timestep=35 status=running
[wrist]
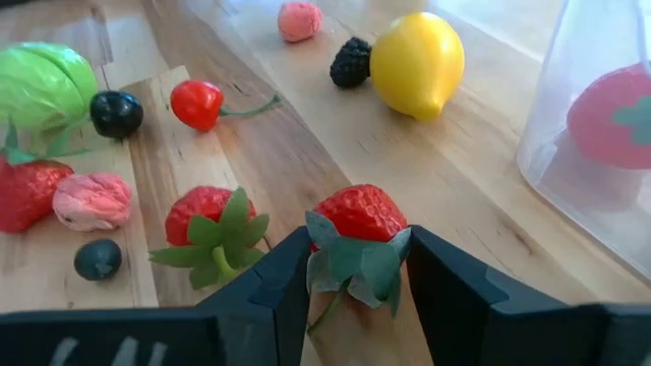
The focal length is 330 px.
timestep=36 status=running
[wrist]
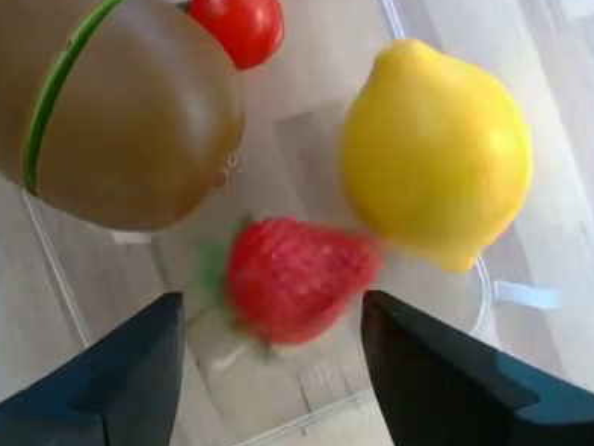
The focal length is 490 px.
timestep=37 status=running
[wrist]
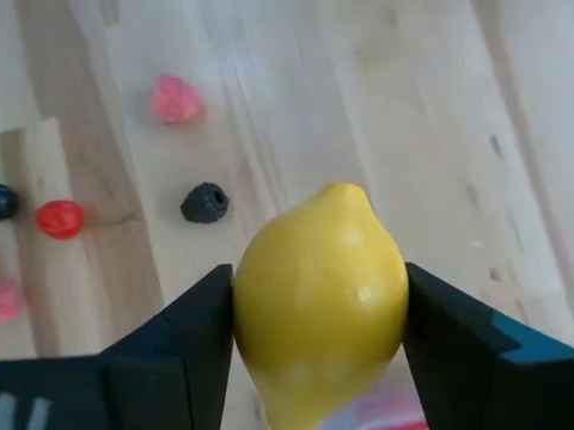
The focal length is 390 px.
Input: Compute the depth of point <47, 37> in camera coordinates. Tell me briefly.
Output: Point <47, 37> appears at a camera distance of 25.0 centimeters.
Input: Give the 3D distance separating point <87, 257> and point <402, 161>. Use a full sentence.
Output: Measured in 3D, the distance from point <87, 257> to point <402, 161> is 19.7 centimeters.
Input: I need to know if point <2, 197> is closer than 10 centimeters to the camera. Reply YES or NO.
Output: NO
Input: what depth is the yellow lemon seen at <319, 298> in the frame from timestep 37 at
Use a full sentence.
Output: From where the picture was taken, the yellow lemon seen at <319, 298> in the frame from timestep 37 is about 8.1 centimeters away.
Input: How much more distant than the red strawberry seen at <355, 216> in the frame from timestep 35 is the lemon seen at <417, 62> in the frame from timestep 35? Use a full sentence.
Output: The lemon seen at <417, 62> in the frame from timestep 35 is farther from the camera than the red strawberry seen at <355, 216> in the frame from timestep 35 by 4.3 centimeters.
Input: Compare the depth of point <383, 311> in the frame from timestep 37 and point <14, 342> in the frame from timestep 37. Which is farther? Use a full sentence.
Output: Of point <383, 311> in the frame from timestep 37 and point <14, 342> in the frame from timestep 37, the one sitting further away is point <14, 342> in the frame from timestep 37.
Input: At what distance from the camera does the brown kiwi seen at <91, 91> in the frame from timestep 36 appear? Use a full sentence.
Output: The distance from the camera to the brown kiwi seen at <91, 91> in the frame from timestep 36 is 8.9 centimeters.
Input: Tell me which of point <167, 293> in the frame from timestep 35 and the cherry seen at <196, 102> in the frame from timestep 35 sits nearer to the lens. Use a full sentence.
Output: Measured from the camera, the closer of point <167, 293> in the frame from timestep 35 and the cherry seen at <196, 102> in the frame from timestep 35 is point <167, 293> in the frame from timestep 35.
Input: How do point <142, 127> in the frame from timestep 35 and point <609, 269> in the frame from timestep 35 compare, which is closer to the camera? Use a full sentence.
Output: Between point <142, 127> in the frame from timestep 35 and point <609, 269> in the frame from timestep 35, the one closer to the camera is point <609, 269> in the frame from timestep 35.
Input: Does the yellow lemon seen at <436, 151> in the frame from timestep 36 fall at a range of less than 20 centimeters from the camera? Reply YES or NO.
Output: YES
